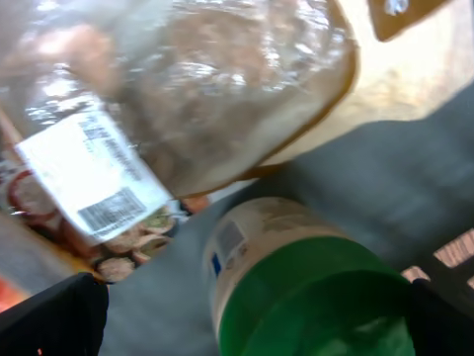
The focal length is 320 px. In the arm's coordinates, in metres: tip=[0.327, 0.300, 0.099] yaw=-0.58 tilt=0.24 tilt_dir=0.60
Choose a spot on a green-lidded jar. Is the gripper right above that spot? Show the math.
Green-lidded jar: pixel (309, 297)
Where the gripper would land: (249, 292)
Offset right in the image ≈ 0.015 m
Offset up in the image ≈ 0.004 m
Image right, in the arm's axes = (cos(yaw), sin(yaw)) = (cos(-0.58), sin(-0.58)) = (0.836, -0.548)
Image up, in the arm's axes = (-sin(yaw), cos(yaw)) = (0.548, 0.836)
Move = offset right × image right + offset up × image up = 0.015 × (0.836, -0.548) + 0.004 × (0.548, 0.836) = (0.015, -0.005) m
New position = tip + move = (0.327, 0.300) + (0.015, -0.005) = (0.342, 0.295) m
Length of the move = √(0.015² + (-0.005)²) = 0.016 m
Lined up (within 0.02 m)? 0.016 < 0.02, so yes
